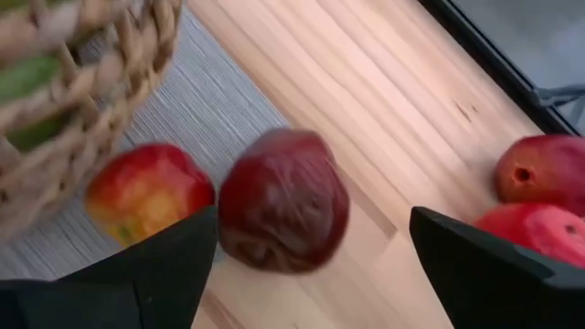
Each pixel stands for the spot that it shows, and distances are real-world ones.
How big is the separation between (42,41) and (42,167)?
0.06 metres

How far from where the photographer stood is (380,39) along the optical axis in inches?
12.49

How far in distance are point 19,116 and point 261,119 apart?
0.542ft

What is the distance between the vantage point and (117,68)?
106 millimetres

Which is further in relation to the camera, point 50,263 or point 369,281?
point 369,281

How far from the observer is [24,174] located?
4.17 inches

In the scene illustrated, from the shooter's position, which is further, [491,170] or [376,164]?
[491,170]

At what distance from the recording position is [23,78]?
0.280 ft

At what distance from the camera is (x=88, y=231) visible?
0.588ft

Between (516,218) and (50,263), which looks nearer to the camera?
(50,263)

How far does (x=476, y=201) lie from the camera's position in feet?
0.94

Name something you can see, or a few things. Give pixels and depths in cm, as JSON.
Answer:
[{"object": "dark red fruit", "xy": [284, 201], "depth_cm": 15.6}, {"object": "red-yellow apple", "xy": [146, 191], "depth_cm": 14.9}]

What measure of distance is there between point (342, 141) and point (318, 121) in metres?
0.03

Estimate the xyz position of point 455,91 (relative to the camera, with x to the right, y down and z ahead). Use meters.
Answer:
(0.184, -0.084, 0.330)

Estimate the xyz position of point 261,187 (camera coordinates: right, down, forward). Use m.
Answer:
(-0.015, 0.011, 0.156)

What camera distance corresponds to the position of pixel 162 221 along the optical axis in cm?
14.8

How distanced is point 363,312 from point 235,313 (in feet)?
0.31

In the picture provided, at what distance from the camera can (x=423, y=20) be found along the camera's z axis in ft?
1.16
